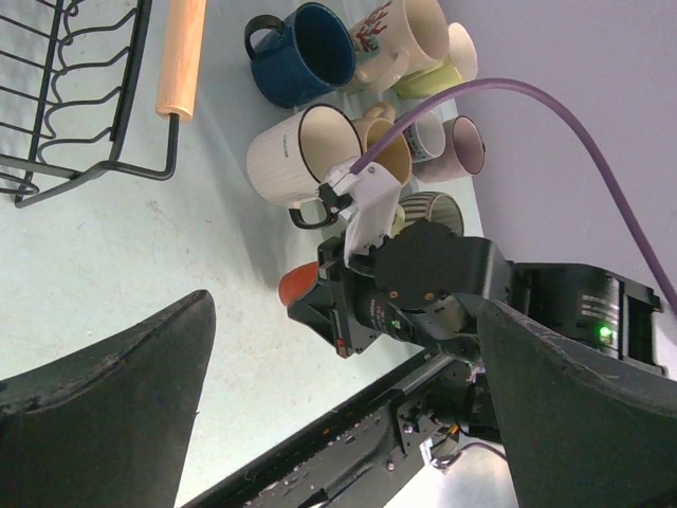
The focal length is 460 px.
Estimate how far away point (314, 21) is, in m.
0.486
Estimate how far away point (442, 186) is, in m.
0.763
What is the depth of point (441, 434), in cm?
67.3
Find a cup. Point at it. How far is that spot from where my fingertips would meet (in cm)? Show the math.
Where the fingertips would meet: at (344, 310), depth ≈ 14.9 cm
Cup: at (311, 39), depth ≈ 50.3 cm
Forward = object depth − fingertip depth = 50.3 − 14.9 = 35.4 cm
Right of the fingertips ≈ -4.1 cm
Down from the fingertips ≈ -25.8 cm
Straight-line distance = √(forward² + right² + down²) = √(35.4² + (-4.1)² + (-25.8)²) = 44.0 cm
